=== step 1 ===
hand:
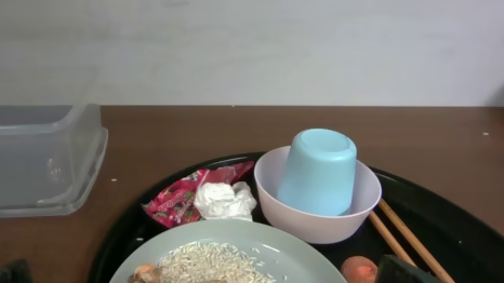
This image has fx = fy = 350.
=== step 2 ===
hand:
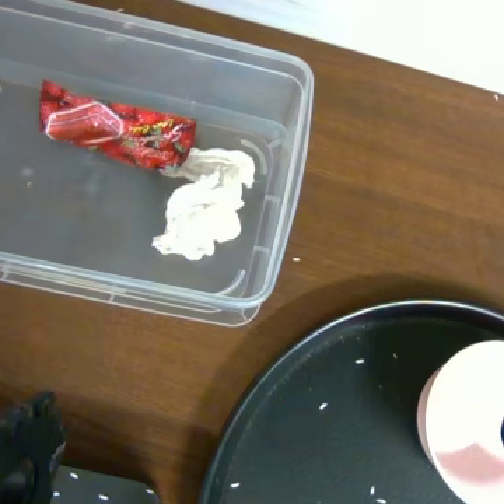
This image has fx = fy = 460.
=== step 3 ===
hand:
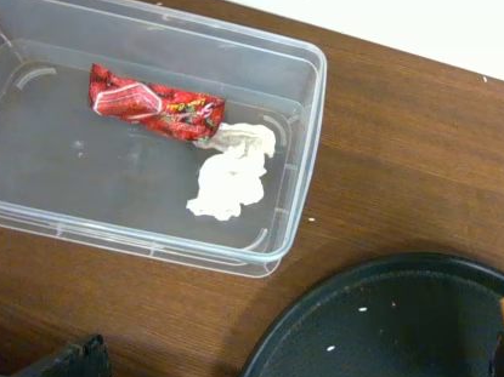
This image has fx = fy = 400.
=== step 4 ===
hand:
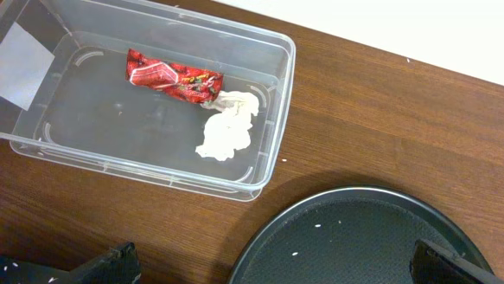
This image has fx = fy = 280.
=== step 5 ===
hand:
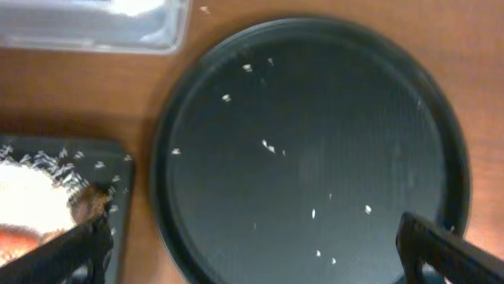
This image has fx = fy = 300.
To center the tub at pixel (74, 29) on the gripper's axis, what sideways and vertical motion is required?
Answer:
left 224 millimeters; up 19 millimeters
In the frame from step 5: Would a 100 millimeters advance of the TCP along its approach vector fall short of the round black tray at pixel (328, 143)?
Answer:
yes
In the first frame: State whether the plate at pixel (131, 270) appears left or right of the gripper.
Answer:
left
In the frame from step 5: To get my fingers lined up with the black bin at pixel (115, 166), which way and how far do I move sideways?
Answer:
left 157 millimeters
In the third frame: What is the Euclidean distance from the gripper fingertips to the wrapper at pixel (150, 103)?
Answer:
about 352 millimeters
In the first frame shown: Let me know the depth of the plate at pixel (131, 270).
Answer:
about 286 millimeters
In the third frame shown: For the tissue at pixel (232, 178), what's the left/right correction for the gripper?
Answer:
left 66 millimeters
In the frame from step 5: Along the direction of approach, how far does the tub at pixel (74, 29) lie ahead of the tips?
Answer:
about 302 millimeters
